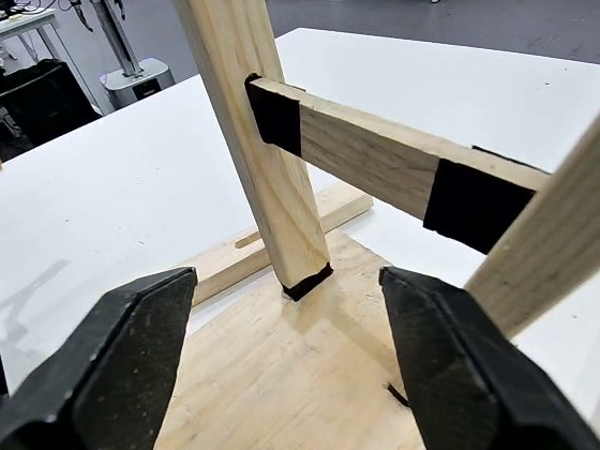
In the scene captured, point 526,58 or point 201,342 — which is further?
point 526,58

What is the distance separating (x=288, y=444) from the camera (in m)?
0.15

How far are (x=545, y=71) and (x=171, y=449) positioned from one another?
553 millimetres

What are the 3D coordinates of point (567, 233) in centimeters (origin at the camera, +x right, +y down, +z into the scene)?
(6.1, 0.2, 7.7)

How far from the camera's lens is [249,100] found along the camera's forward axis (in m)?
0.16

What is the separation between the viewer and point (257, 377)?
17.4 centimetres

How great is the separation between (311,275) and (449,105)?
0.32 m

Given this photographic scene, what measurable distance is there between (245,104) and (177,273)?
0.10 m

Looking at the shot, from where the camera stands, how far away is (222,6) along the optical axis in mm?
144

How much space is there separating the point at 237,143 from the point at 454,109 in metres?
0.33

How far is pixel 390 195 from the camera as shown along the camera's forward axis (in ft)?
0.38

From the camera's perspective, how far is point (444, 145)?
100mm

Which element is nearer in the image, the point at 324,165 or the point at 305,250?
the point at 324,165

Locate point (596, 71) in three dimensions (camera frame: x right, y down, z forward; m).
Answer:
(0.352, -0.181, 0.414)

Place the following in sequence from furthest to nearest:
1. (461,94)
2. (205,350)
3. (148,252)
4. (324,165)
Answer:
(461,94)
(148,252)
(205,350)
(324,165)

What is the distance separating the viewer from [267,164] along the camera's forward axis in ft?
0.57

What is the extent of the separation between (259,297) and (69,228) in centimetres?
27.7

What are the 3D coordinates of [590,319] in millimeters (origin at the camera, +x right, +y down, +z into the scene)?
(177, 58, 199)

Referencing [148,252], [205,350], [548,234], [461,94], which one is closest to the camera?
[548,234]

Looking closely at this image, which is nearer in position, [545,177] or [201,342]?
[545,177]

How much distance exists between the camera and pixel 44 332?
10.14 inches

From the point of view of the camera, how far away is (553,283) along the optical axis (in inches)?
3.34

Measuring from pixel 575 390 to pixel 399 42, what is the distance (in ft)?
1.89
